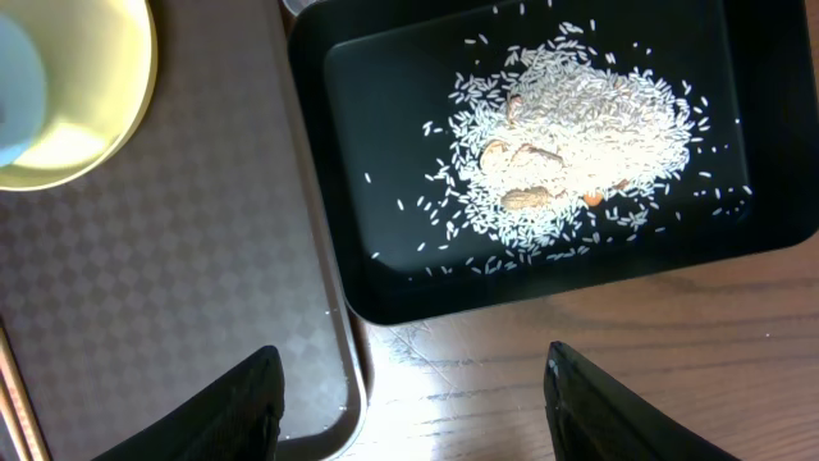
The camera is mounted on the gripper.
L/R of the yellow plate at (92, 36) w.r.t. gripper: Left
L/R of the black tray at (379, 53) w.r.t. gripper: Left
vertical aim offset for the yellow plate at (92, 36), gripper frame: 7 centimetres up
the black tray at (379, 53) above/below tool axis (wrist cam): 6 centimetres up
